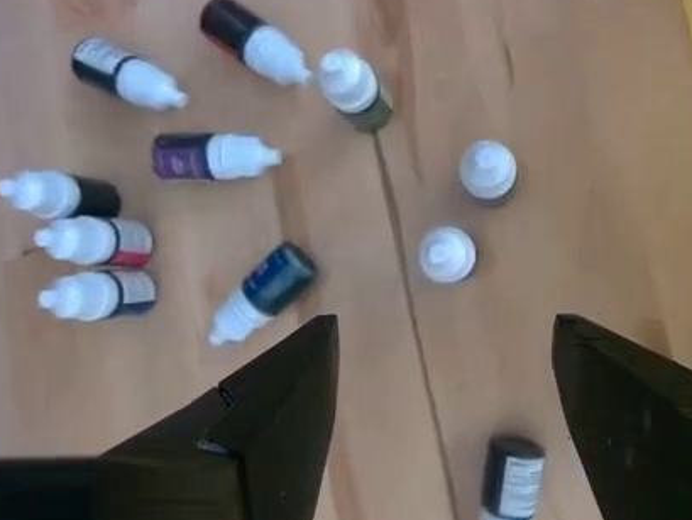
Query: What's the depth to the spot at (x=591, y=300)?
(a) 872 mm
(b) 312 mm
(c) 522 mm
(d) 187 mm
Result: (d) 187 mm
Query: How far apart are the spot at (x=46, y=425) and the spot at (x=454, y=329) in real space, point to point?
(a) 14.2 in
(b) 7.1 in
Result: (b) 7.1 in
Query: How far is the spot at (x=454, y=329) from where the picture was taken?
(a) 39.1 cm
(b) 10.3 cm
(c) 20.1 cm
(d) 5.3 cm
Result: (c) 20.1 cm
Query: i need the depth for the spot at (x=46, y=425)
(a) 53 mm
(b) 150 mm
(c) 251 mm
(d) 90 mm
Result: (c) 251 mm
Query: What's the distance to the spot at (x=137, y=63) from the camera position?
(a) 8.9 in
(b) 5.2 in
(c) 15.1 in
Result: (a) 8.9 in
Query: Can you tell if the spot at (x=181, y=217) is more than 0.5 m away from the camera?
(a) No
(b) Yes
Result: (a) No
